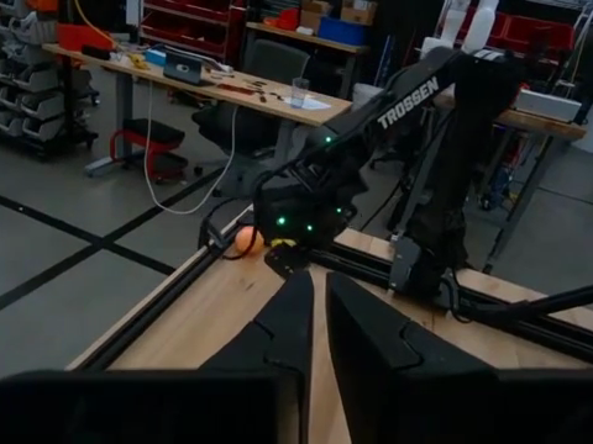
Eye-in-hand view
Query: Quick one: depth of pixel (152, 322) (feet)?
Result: Maybe 1.8 ft.
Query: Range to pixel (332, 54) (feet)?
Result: Depth: 14.1 ft.
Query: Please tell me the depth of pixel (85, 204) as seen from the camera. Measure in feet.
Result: It's 7.7 ft away.
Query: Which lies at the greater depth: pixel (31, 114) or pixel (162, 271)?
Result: Pixel (31, 114) is further away.
